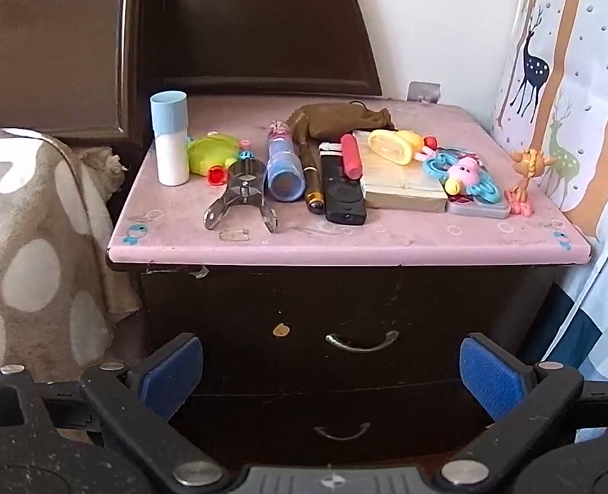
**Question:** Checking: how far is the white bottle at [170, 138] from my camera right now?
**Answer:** 416 mm

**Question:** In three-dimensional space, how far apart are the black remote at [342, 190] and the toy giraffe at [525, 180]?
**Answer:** 201 mm

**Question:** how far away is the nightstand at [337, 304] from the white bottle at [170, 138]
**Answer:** 227 mm

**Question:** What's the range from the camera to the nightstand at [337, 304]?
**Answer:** 435 mm

